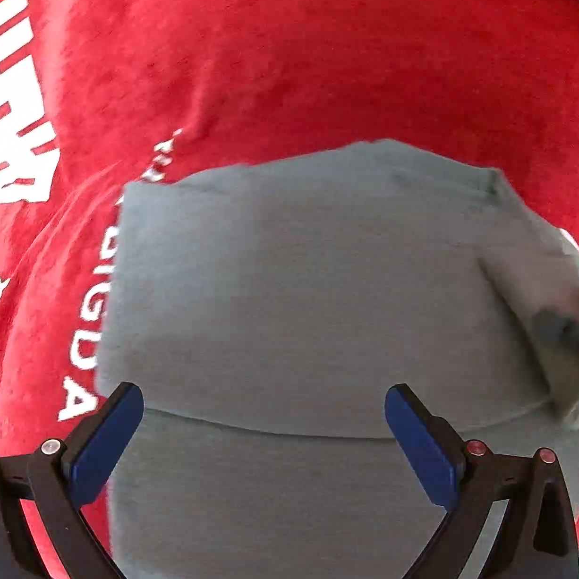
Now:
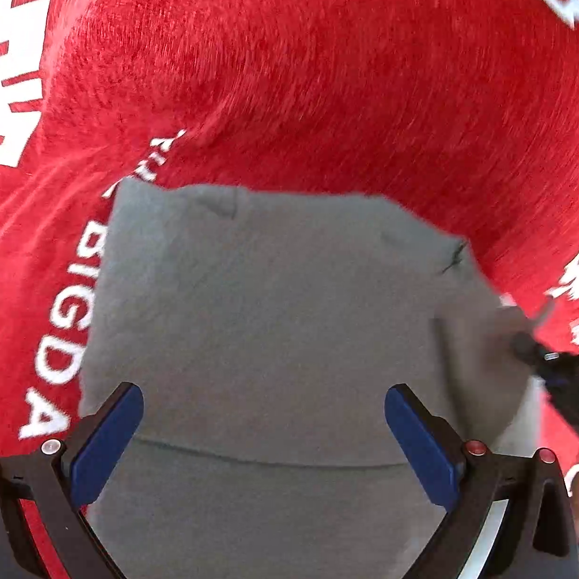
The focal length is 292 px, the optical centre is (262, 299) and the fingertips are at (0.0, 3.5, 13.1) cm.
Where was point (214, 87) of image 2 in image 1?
[186, 84]
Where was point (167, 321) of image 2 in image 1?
[173, 306]
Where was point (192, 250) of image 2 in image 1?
[192, 234]
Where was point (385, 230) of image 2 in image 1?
[399, 173]
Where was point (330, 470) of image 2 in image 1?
[356, 441]
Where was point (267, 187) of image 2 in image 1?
[264, 158]
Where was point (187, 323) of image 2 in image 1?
[193, 305]
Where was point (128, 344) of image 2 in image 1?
[138, 331]
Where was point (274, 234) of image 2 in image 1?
[272, 199]
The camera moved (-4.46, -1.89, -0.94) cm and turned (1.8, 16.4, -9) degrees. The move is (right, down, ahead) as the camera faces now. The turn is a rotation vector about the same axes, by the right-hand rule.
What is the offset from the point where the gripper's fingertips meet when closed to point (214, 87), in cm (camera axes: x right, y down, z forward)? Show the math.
Same point in image 1: (186, 84)
Lens distortion: large, but it has little effect on this depth
Corrected for the turn = (186, 84) rotated by (-1.8, -16.4, 9) degrees = (130, 59)
Parallax in x = 130 - 214 = -84 px
Pixels from centre = 130 - 262 = -132 px
Depth = (focal length * move right - pixels from centre * move ahead) / parallax = (292 * (-4.46) - (-132) * (-0.94)) / (-84) = (-1302.32 - 124.08) / (-84) = -1426.4 / (-84) = 17.0 cm
Right of the camera ≈ -3.5 cm
Down from the camera ≈ -15.5 cm
Offset = (right, down, depth) - fingertips = (-3.5, -15.5, 17.0) - (0.0, 3.5, 13.1) = (-3.5, -19.0, 3.9) cm
Would closing now pinch that exact spot? no
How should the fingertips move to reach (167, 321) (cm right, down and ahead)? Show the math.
Same point in image 1: (173, 306)
Lens distortion: small
Corrected for the turn = (173, 306) rotated by (-1.8, -16.4, 9) degrees = (69, 294)
Parallax in x = 69 - 167 = -98 px
Pixels from centre = 69 - 262 = -193 px
Depth = (focal length * move right - pixels from centre * move ahead) / parallax = (292 * (-4.46) - (-193) * (-0.94)) / (-98) = (-1302.32 - 181.42) / (-98) = -1483.74 / (-98) = 15.1 cm
Right of the camera ≈ -5.1 cm
Down from the camera ≈ 1.2 cm
Offset = (right, down, depth) - fingertips = (-5.1, 1.2, 15.1) - (0.0, 3.5, 13.1) = (-5.1, -2.3, 2.0) cm
Would closing now pinch that exact spot? no
